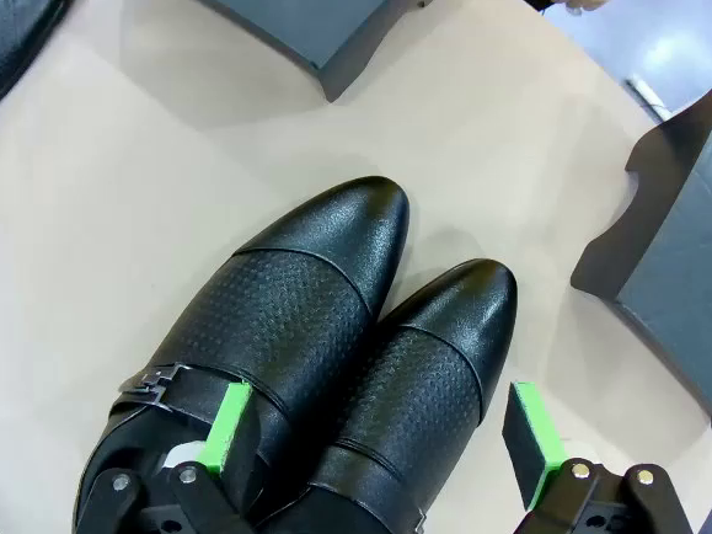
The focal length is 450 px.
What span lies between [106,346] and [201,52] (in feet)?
0.667

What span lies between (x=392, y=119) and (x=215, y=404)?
0.208 metres

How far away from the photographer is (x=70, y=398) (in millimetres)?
228

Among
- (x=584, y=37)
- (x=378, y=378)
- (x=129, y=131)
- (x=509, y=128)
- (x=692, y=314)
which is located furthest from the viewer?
(x=584, y=37)

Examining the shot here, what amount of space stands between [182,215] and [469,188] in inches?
7.17

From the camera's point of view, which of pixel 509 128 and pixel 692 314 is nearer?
pixel 692 314

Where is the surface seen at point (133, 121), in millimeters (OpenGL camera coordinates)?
(-147, 96, -259)

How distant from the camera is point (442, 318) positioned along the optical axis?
223 mm

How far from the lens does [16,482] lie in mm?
211

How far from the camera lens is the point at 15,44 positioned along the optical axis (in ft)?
0.756

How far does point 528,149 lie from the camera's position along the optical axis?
295 millimetres

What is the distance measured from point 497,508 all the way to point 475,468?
3.6 cm

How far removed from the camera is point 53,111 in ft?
0.825

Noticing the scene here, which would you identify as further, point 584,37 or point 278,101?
point 584,37

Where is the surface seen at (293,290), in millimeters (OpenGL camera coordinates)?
(-29, -11, -208)

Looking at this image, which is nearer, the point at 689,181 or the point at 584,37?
the point at 689,181

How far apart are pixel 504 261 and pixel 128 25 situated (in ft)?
1.050

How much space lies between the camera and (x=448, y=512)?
0.249m

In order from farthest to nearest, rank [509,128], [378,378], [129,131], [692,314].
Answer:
1. [509,128]
2. [129,131]
3. [692,314]
4. [378,378]

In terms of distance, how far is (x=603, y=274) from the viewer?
0.251 meters

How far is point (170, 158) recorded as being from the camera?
0.259 m

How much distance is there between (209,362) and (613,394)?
270 mm

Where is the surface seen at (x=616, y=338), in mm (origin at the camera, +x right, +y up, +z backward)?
(189, -52, -282)
